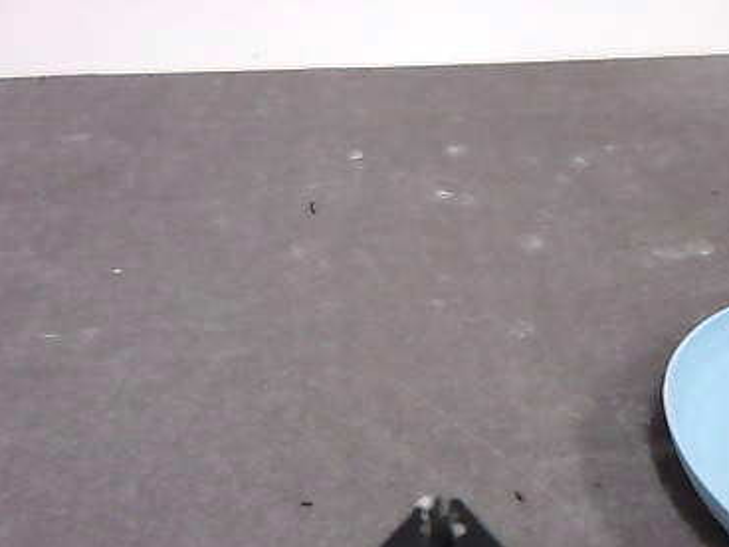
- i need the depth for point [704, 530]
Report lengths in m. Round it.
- 0.28m.
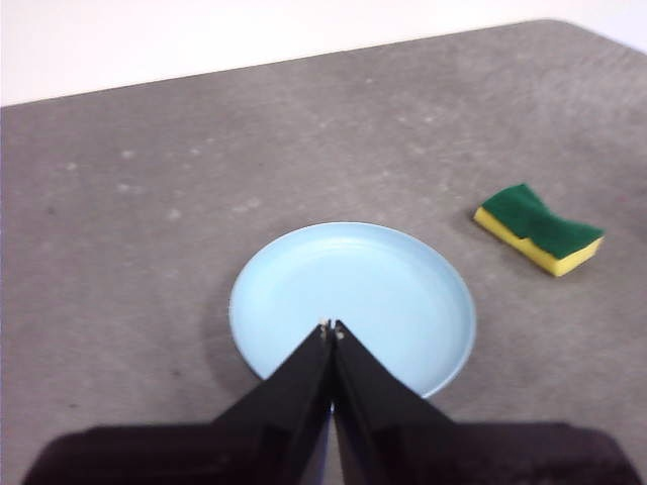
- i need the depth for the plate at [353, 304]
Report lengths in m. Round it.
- 0.41m.
